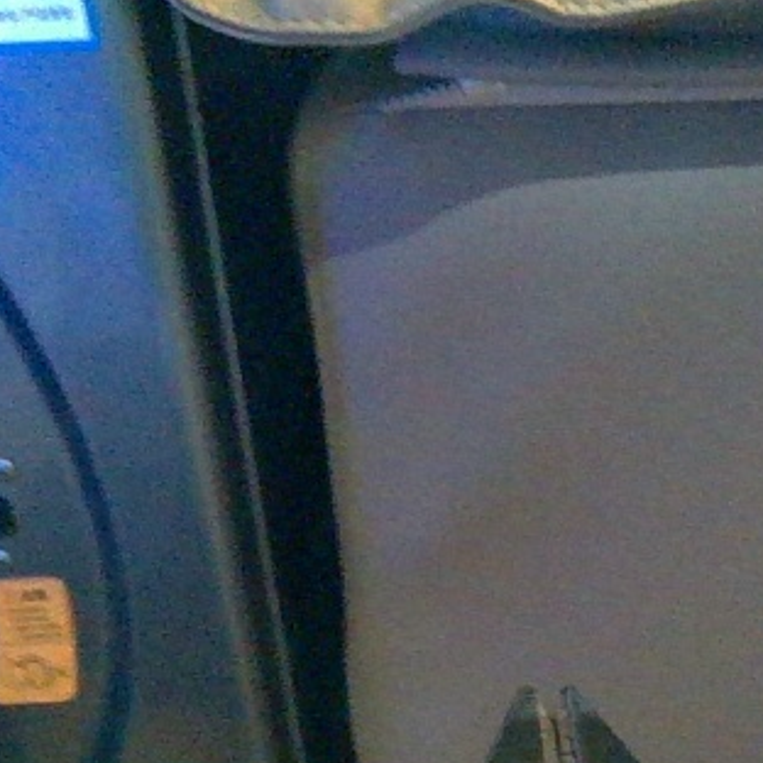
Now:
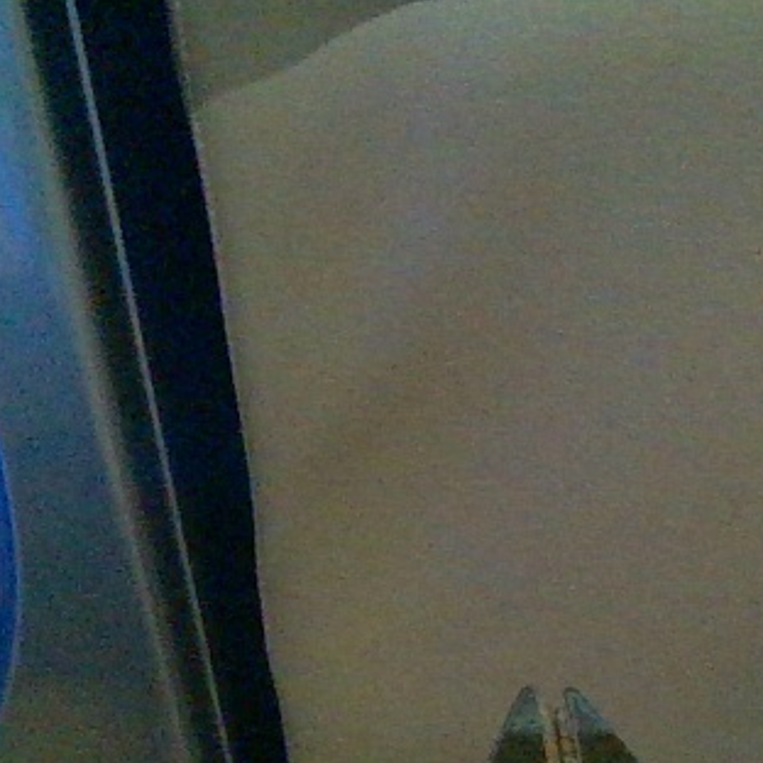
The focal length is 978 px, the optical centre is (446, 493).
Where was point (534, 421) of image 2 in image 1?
[606, 545]
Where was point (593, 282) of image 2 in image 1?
[664, 427]
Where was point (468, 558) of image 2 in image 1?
[540, 661]
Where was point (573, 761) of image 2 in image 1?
on the gripper
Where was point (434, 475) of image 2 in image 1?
[511, 588]
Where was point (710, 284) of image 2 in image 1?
out of view
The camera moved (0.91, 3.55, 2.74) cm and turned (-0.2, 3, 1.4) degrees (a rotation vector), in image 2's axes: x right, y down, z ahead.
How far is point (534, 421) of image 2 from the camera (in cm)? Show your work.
Same point in image 1: (606, 545)
Lens distortion: small
With the camera's turn undone = (606, 545) rotated by (0.2, -3, -1.4) degrees = (555, 538)
Shift in y = 538 - 421 = 117 px
Pixels from centre = 538 - 493 = 45 px
Depth = (focal length * move down - pixels from centre * move ahead) / shift = (978 * 3.55 - 45 * 2.74) / 117 = (3471.9 - 123.3) / 117 = 3348.6 / 117 = 28.6 cm
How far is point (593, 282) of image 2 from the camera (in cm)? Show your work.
Same point in image 1: (664, 427)
Lens distortion: small
With the camera's turn undone = (664, 427) rotated by (0.2, -3, -1.4) degrees = (609, 420)
Shift in y = 420 - 282 = 138 px
Pixels from centre = 420 - 493 = -73 px
Depth = (focal length * move down - pixels from centre * move ahead) / shift = (978 * 3.55 - (-73) * 2.74) / 138 = (3471.9 - (-200.02)) / 138 = 3671.92 / 138 = 26.6 cm
